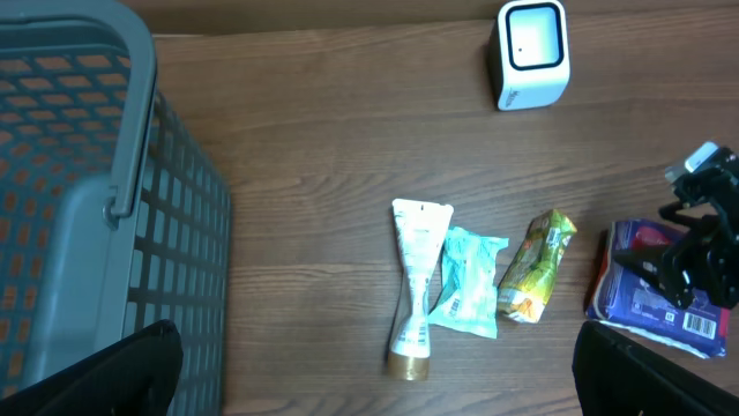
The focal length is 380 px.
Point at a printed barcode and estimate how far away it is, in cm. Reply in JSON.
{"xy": [699, 325], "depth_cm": 40.3}
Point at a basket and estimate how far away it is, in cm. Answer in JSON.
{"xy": [117, 198], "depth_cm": 22.9}
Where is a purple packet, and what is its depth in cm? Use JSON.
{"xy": [627, 305], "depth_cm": 41.3}
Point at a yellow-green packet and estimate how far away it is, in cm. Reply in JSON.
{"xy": [529, 279], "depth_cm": 42.3}
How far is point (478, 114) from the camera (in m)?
0.546
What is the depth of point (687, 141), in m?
0.522
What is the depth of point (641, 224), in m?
0.438
